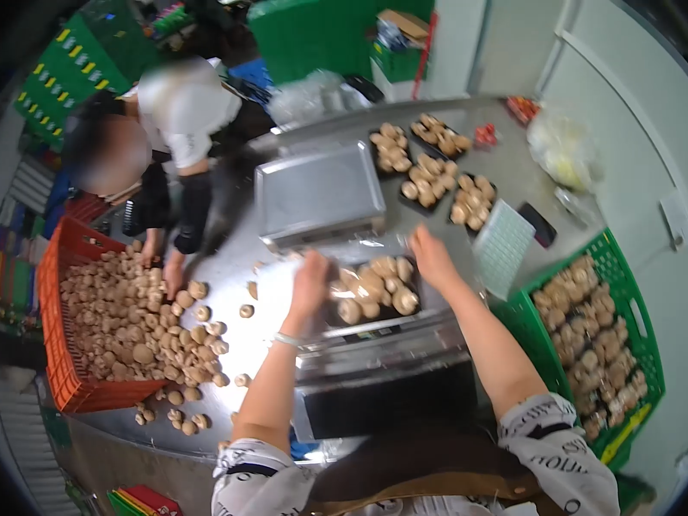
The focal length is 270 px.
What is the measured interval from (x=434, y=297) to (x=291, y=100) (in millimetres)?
1212

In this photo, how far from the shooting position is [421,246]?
0.45 metres

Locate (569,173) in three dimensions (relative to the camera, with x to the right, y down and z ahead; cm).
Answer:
(64.6, -24.4, 52.6)

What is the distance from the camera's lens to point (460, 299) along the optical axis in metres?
0.40

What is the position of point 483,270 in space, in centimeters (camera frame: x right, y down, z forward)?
(36.0, 3.3, 62.1)

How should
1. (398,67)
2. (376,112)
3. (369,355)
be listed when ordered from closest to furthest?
1. (369,355)
2. (376,112)
3. (398,67)

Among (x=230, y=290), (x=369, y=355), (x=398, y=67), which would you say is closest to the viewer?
(x=369, y=355)

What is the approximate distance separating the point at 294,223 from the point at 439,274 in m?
0.36

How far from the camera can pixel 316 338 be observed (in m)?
0.49

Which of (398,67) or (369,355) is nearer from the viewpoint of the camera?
(369,355)

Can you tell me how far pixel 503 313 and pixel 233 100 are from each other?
3.013 feet

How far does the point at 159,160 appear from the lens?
720 millimetres

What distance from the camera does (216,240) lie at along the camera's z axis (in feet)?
2.48

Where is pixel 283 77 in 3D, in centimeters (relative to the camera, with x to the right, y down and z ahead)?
(-38.0, -109.3, 131.2)

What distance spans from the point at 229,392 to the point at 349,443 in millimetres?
363

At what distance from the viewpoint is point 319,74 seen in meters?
1.16

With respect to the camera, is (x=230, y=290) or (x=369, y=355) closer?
(x=369, y=355)

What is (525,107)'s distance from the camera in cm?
64.7

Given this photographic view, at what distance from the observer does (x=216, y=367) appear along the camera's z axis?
63.2 cm

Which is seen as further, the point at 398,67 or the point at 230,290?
the point at 398,67

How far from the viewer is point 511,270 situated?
606mm

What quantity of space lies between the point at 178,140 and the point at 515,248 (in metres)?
0.91

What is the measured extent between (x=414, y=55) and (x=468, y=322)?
111.6 cm
